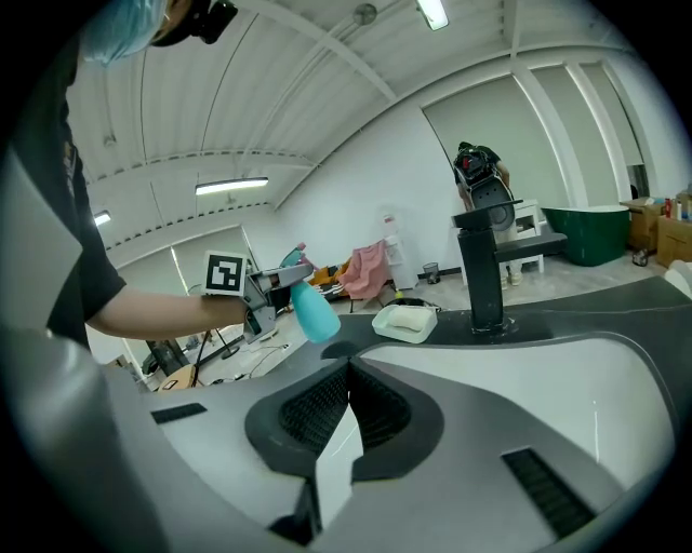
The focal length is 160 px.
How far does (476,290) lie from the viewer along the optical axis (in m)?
0.20

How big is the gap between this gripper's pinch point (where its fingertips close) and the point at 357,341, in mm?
271

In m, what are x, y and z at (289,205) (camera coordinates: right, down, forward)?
(-1.564, -1.901, 3.892)

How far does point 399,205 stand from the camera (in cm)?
241.1

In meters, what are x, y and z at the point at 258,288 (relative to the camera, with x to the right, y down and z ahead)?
(-0.153, 0.018, 0.254)

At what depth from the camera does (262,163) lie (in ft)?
6.89

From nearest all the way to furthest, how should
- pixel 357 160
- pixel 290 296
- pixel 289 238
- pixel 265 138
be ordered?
pixel 290 296 → pixel 265 138 → pixel 357 160 → pixel 289 238

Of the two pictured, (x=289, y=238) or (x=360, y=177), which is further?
(x=289, y=238)

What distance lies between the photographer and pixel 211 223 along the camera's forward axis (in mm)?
3021

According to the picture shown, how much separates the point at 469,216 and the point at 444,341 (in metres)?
0.20

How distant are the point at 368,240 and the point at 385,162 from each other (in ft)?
4.53

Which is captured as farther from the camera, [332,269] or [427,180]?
[332,269]

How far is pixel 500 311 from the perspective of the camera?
0.617 ft

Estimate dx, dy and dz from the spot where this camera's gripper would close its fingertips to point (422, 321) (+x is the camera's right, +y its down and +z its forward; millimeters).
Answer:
(138, 24, 167)

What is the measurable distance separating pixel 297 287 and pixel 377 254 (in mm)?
2198

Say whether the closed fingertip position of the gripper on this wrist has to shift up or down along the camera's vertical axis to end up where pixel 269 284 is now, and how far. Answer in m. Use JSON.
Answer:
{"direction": "up", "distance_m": 0.042}

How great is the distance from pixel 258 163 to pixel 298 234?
2120 millimetres

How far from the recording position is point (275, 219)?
4.24m

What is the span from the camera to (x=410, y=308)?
0.33m

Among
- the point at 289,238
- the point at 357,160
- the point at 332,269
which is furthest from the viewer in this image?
the point at 289,238

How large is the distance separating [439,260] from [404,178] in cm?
138.2

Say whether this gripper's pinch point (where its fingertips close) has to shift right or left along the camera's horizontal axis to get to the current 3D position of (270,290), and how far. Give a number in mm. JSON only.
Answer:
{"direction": "left", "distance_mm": 133}

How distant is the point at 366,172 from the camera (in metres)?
2.50

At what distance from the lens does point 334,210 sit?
125.09 inches

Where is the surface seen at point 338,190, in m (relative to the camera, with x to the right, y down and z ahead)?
(-0.201, -1.718, 2.943)

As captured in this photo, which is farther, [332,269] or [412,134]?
[332,269]

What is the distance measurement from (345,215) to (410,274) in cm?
170.0
